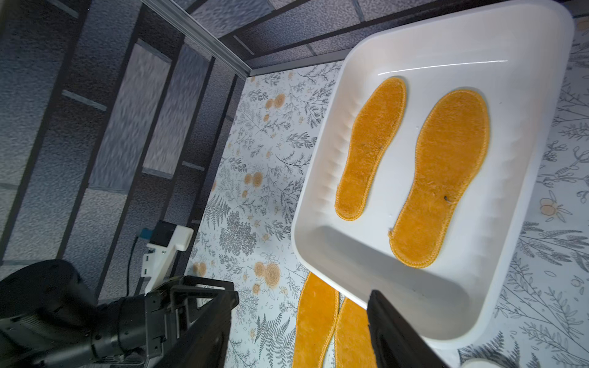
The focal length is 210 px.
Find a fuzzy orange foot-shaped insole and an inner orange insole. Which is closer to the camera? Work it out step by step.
Fuzzy orange foot-shaped insole: at (379, 118), depth ≈ 35.1 cm
Inner orange insole: at (354, 353), depth ≈ 29.9 cm
Compare the depths: 29.9 < 35.1
Answer: inner orange insole
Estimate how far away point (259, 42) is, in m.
0.56
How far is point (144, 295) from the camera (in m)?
0.26
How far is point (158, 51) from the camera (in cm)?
54.1
